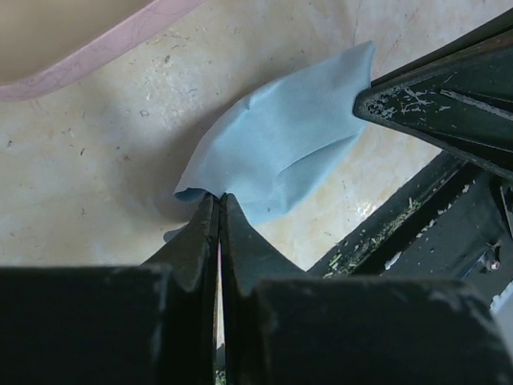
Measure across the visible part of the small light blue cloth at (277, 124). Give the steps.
Physical size ≈ 5.9 cm
Endpoints: (248, 95), (328, 174)
Size in pixels = √((328 - 248)² + (174 - 95)²) = 112 px
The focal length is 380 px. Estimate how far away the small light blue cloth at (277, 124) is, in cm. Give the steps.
Depth = focal length · physical size / size in pixels = 380 · 5.9 / 112 = 20.0 cm
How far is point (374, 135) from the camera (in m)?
0.25
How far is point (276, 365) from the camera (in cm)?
3.0
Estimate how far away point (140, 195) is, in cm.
17.9
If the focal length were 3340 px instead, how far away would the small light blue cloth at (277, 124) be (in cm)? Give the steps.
Depth = focal length · physical size / size in pixels = 3340 · 5.9 / 112 = 175.9 cm
